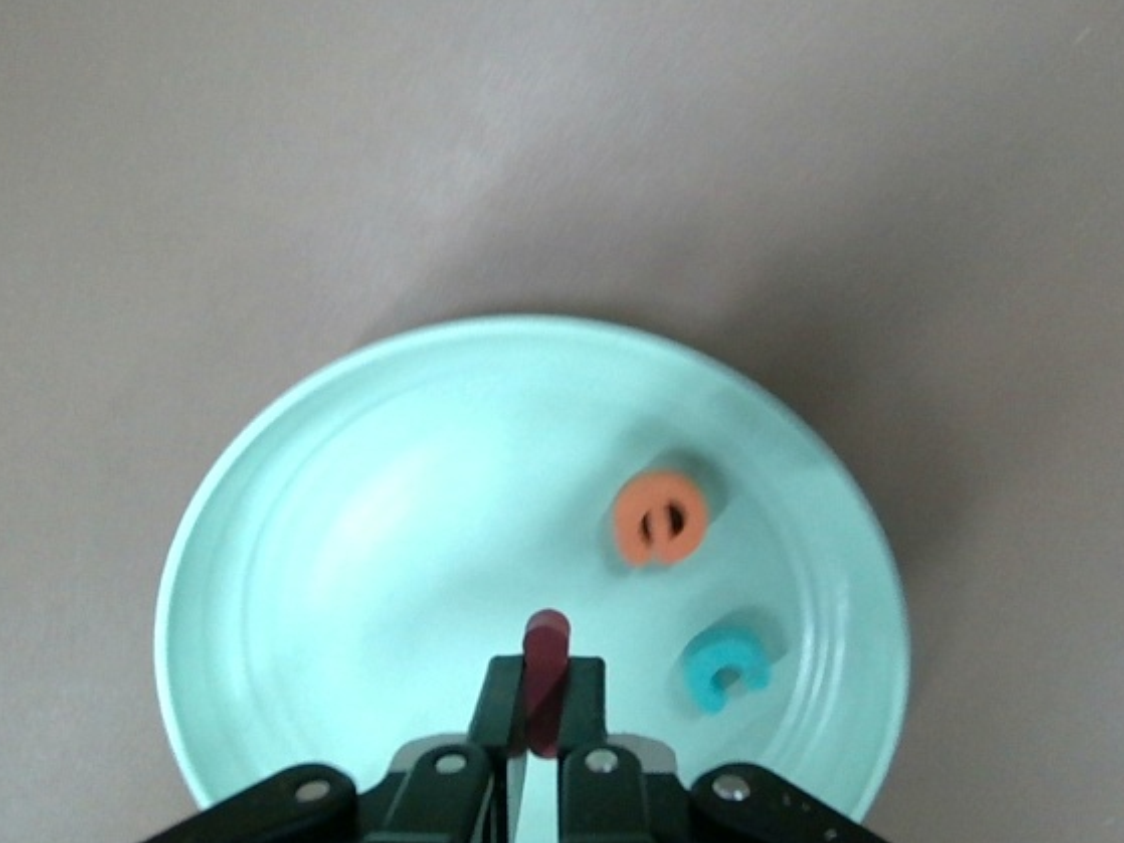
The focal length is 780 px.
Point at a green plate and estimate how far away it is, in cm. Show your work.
Position in the image: (375, 540)
Edge pixels: (169, 555), (893, 571)
Size in pixels = sqrt((893 - 169)**2 + (571 - 555)**2) = 724 px
Real size ~ 18.5 cm
Distance from the camera = focal length * real size / size in pixels = 780 * 18.5 / 724 = 19.9 cm
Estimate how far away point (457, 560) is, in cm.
21.9
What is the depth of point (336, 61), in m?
0.195
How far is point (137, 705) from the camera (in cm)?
23.5
